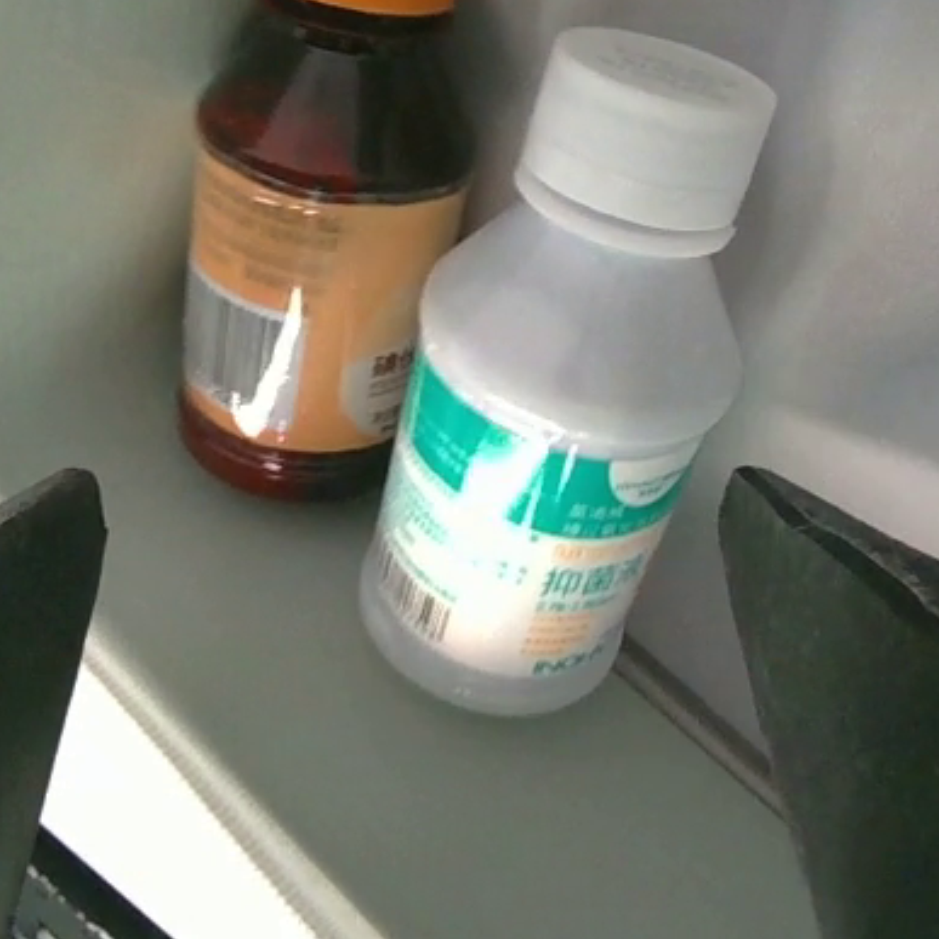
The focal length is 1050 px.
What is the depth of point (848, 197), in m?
0.144
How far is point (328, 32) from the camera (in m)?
0.145
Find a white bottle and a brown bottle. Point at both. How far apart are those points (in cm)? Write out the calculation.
White bottle: pixel (576, 384), depth ≈ 13.3 cm
Brown bottle: pixel (333, 129), depth ≈ 14.8 cm
Offset across the image ≈ 4.8 cm
Depth offset = 14.8 - 13.3 = 1.5 cm
Distance = √(offset across the image² + depth offset²) = √(4.8² + 1.5²) = 5.0 cm
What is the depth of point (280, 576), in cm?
18.2
